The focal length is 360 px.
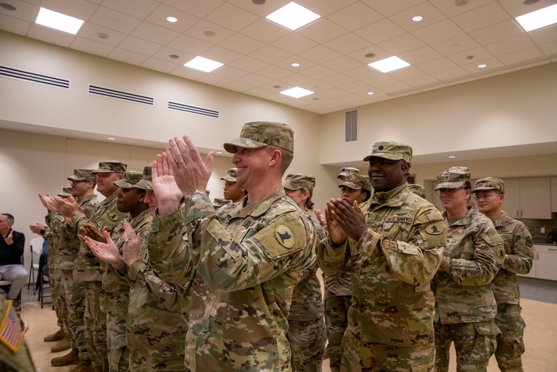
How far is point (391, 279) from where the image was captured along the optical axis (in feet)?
6.32

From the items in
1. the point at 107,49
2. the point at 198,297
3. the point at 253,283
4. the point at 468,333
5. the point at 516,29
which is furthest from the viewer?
the point at 107,49

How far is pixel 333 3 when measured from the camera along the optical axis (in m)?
4.91

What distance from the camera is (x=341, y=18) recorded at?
529 cm

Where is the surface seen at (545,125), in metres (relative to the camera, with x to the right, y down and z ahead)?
(4.82, -1.10, 6.51)

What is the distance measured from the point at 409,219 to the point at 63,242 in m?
3.69

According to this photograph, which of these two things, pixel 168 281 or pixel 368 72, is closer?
pixel 168 281

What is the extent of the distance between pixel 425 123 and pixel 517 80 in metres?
1.91

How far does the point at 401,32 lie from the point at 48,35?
18.8 ft

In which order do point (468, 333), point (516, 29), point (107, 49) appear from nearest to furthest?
point (468, 333) → point (516, 29) → point (107, 49)

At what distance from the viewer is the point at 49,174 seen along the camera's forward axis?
704cm

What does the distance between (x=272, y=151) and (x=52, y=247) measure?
171 inches

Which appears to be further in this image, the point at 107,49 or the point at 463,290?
the point at 107,49

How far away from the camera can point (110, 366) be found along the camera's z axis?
238cm

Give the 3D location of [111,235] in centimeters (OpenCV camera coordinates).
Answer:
(-141, 42, 305)

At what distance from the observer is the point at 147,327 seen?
6.65 ft

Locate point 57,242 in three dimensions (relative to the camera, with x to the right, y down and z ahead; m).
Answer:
(-2.65, 0.67, 4.32)

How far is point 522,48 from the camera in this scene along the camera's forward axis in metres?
6.05

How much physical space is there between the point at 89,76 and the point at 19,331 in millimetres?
7048

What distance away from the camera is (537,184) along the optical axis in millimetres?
8297

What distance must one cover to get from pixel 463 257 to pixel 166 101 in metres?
6.57

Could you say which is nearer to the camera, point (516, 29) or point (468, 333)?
point (468, 333)

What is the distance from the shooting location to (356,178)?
11.1 ft
